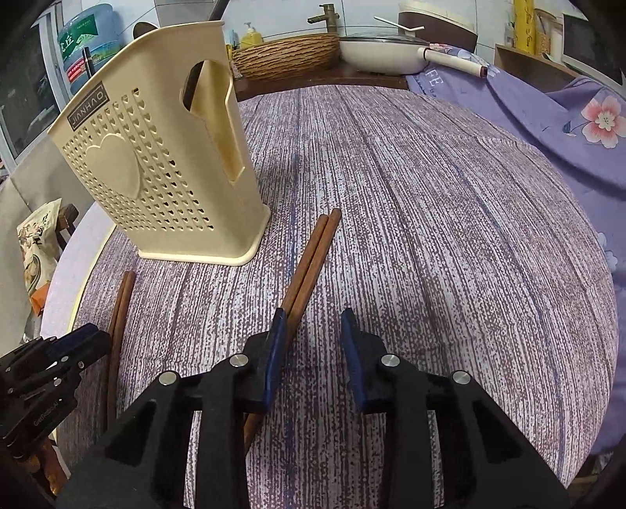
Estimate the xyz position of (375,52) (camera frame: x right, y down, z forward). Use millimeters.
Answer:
(170, -541, 466)

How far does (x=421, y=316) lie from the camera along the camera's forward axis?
124 millimetres

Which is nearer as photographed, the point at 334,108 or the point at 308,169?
the point at 308,169

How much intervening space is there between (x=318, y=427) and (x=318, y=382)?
0.98 inches

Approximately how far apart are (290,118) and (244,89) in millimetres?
462

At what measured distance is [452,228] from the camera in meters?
0.161

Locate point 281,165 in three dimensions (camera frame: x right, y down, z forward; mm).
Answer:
(-33, -94, 245)

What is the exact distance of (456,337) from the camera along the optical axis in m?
0.112

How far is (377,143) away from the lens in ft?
0.829

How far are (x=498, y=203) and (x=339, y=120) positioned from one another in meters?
0.234

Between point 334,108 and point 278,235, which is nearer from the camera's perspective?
point 278,235

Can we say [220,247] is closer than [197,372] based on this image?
No

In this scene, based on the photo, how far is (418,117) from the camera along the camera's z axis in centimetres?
30.1

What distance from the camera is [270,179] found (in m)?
0.231

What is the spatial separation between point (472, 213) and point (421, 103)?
0.997 ft

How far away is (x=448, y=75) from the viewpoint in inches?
17.25

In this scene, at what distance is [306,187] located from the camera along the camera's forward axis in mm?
212
